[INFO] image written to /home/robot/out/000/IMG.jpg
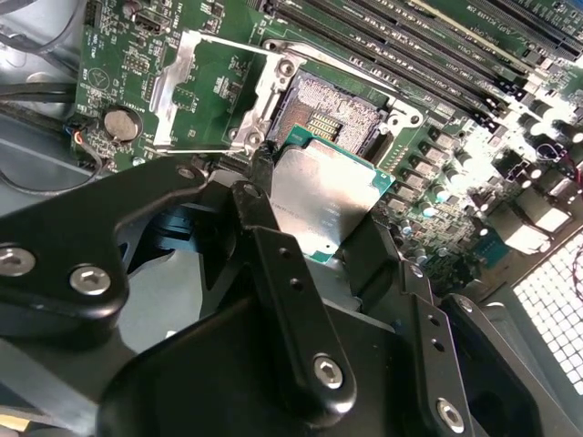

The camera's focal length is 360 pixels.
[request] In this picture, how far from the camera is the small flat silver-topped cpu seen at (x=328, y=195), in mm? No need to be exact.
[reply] ~146 mm.
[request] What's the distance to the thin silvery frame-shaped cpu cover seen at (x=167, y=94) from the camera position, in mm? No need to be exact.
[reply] ~212 mm.
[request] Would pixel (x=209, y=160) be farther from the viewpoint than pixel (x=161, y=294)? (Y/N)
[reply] Y.
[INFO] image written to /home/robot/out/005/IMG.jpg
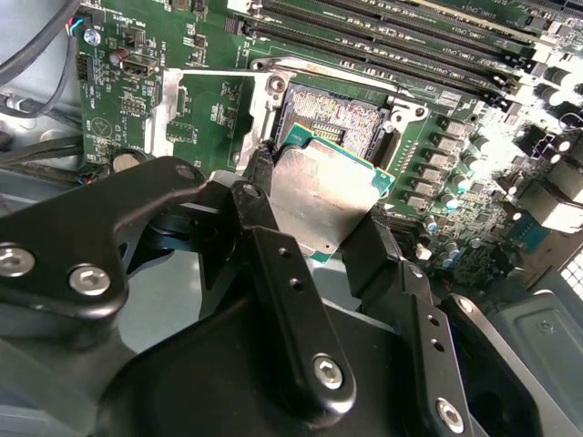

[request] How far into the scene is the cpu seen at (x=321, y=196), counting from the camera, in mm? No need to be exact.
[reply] ~142 mm.
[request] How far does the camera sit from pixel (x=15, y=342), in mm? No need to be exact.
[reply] ~58 mm.
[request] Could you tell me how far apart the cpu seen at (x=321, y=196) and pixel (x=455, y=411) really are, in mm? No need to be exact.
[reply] ~88 mm.
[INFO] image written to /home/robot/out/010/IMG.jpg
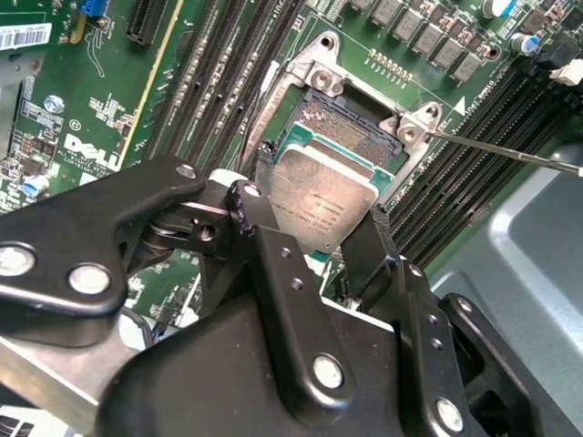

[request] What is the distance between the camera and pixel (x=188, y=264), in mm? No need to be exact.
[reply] ~206 mm.
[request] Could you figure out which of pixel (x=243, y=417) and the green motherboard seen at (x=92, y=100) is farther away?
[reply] The green motherboard seen at (x=92, y=100).
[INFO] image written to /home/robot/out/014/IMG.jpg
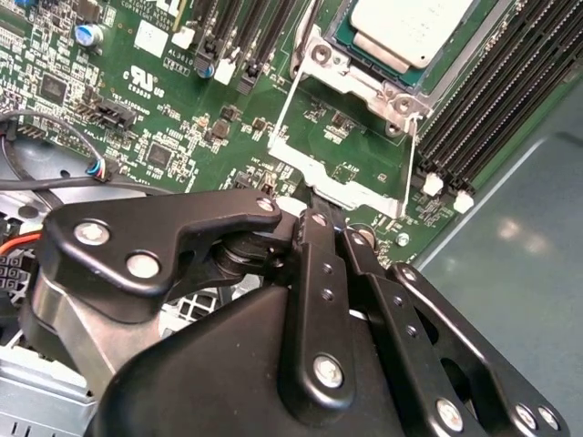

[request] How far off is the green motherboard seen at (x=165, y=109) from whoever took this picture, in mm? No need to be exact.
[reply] ~181 mm.
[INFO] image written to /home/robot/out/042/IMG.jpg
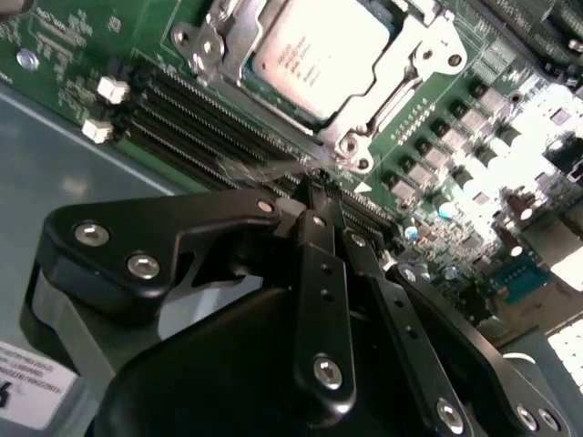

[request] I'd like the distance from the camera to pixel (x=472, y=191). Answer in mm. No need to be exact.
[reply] ~166 mm.
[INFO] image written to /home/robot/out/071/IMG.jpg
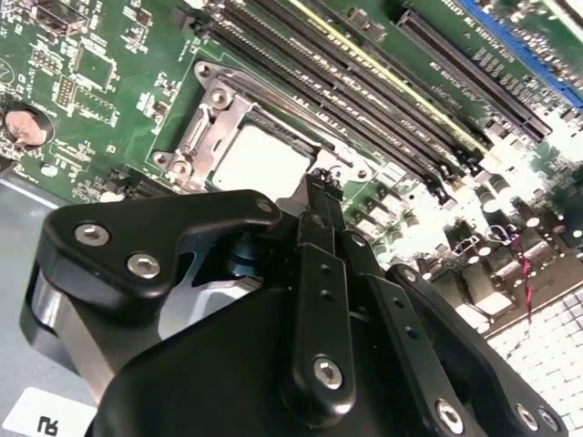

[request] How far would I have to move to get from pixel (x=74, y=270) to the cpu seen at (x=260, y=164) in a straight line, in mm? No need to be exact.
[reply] ~127 mm.
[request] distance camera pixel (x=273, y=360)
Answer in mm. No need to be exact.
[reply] ~70 mm.
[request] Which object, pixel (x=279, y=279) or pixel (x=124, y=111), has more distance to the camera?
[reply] Pixel (x=124, y=111).
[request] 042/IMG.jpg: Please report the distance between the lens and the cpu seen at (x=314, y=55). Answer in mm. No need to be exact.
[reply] ~138 mm.
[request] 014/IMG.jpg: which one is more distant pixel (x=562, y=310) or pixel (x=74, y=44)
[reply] Pixel (x=74, y=44).
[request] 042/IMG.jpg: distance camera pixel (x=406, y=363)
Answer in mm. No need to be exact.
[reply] ~73 mm.
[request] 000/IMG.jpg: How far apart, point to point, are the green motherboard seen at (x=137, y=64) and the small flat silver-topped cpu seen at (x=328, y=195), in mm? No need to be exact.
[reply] ~141 mm.
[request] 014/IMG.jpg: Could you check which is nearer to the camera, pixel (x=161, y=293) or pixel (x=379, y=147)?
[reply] Pixel (x=161, y=293).
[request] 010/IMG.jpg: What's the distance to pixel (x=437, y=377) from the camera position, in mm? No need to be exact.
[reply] ~75 mm.
